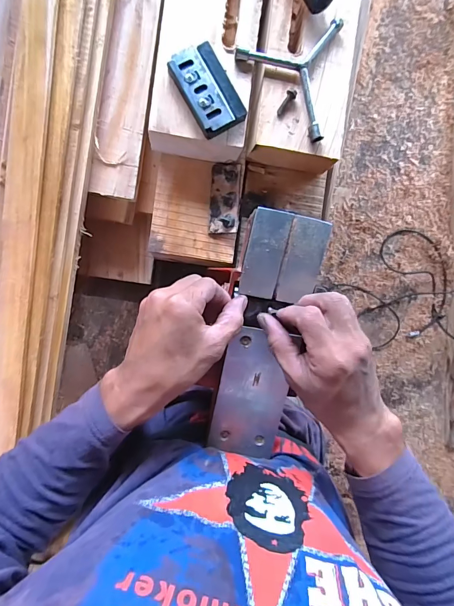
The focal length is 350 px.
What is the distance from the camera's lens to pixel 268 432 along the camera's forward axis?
399 mm

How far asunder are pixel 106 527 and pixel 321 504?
0.632 feet

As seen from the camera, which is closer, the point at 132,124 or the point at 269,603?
the point at 269,603

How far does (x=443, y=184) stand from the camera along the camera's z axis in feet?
4.513

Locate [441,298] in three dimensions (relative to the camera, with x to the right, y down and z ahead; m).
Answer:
(0.854, -0.017, 1.410)

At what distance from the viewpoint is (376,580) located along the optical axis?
27.0 centimetres

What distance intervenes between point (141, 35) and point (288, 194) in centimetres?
24.1

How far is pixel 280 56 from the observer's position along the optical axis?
0.367 metres

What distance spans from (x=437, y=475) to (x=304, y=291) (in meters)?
1.508

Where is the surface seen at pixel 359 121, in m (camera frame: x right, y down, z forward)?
(0.502, -0.686, 1.339)

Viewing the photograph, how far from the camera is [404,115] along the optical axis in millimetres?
1358

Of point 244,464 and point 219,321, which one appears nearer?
point 219,321

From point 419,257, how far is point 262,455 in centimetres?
126.8

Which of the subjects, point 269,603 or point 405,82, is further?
point 405,82

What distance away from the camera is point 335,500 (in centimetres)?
37.8

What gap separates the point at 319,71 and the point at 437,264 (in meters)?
1.258

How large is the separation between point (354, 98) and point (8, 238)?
1.371 metres

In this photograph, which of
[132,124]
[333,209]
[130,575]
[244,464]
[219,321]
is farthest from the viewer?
[333,209]

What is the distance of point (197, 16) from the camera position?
0.354 meters

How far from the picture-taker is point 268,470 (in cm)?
36.0

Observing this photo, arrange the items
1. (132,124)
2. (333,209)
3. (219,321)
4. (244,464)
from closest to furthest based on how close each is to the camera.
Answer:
(219,321)
(244,464)
(132,124)
(333,209)

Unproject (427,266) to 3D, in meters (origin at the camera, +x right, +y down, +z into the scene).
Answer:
(0.788, -0.145, 1.392)

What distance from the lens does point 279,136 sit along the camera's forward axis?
371 millimetres
